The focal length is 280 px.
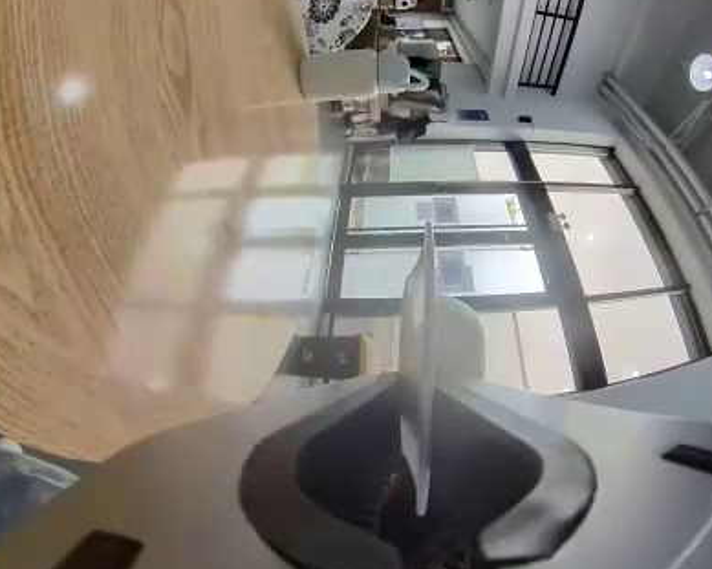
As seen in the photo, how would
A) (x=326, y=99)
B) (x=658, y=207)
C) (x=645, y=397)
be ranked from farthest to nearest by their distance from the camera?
1. (x=658, y=207)
2. (x=645, y=397)
3. (x=326, y=99)

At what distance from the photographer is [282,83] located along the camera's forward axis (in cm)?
32.1

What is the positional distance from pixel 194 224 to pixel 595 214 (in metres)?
4.03

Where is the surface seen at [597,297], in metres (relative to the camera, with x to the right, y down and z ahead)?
(2.498, 0.230, 2.237)

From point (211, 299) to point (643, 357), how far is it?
353.3 centimetres

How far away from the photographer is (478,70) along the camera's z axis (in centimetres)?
366.7

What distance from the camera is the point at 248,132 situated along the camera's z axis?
0.866 ft

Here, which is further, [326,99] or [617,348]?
[617,348]

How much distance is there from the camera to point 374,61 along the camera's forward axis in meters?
0.34

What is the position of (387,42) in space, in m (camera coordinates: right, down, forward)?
(0.228, -2.633, 2.327)

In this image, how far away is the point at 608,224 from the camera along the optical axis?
2.52 metres

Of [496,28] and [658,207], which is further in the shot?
[496,28]

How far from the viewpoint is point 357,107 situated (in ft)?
9.11

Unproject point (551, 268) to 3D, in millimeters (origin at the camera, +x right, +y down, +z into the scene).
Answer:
(2043, -118, 2445)

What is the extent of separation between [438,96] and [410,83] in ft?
11.65

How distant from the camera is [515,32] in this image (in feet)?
8.27

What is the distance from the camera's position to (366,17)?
547 millimetres

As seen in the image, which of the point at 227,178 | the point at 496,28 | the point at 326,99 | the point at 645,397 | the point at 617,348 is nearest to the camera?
the point at 227,178

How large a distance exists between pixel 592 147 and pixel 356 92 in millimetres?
4790

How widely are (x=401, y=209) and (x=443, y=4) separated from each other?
16.999 feet

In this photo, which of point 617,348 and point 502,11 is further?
point 502,11

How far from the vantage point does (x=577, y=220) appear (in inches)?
103.21

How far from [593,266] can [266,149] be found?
3.45 meters
